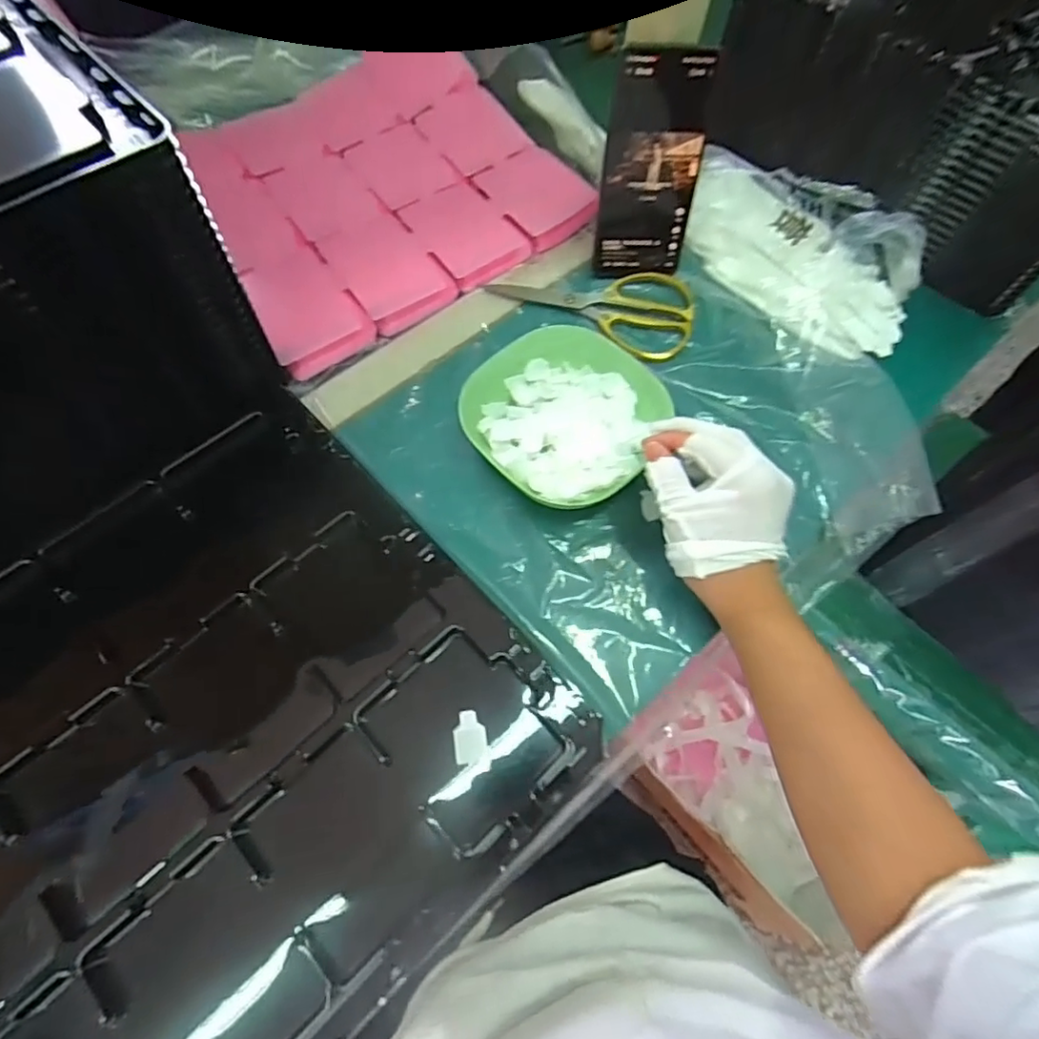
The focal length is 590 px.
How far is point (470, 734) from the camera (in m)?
0.342
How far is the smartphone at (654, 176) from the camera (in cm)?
47.6
